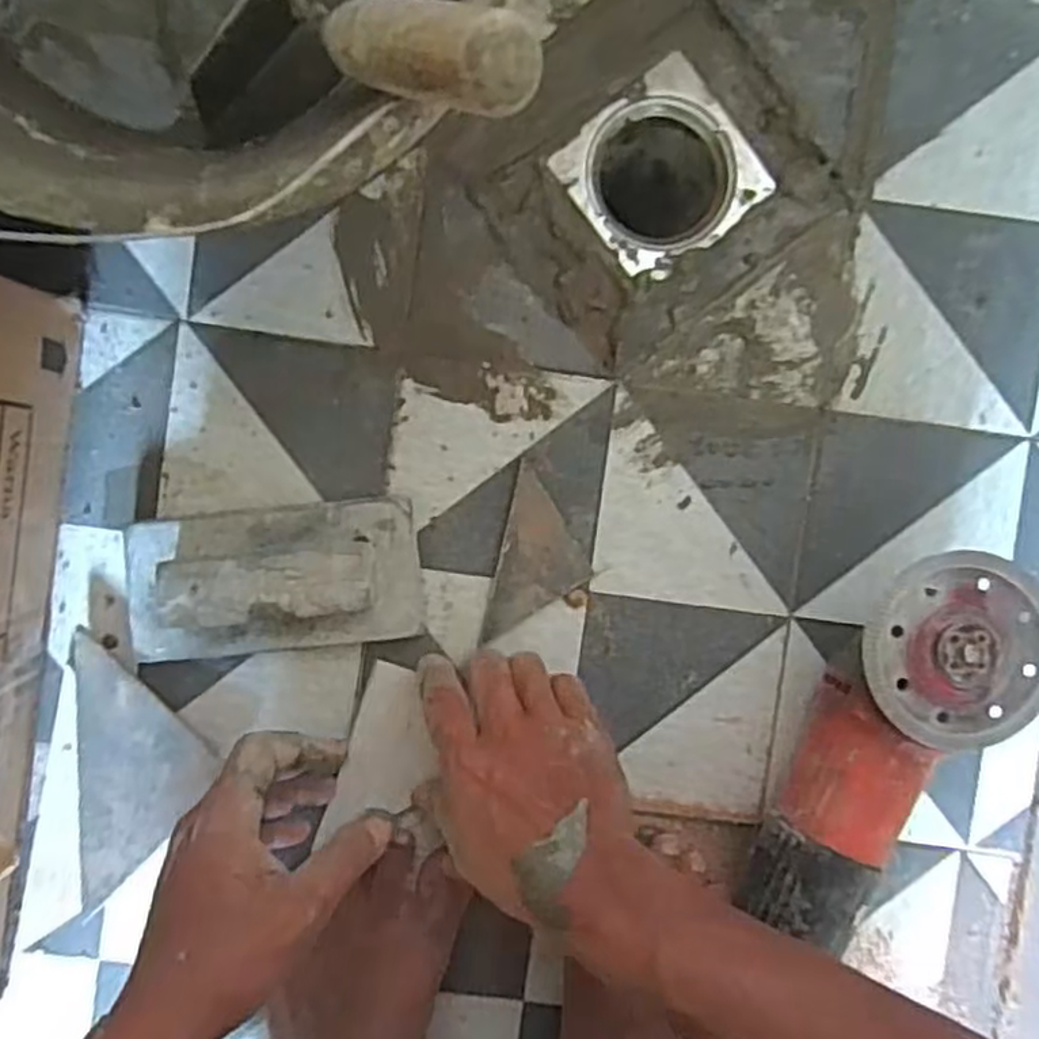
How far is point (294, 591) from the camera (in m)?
0.46
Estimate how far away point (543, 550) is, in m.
0.50
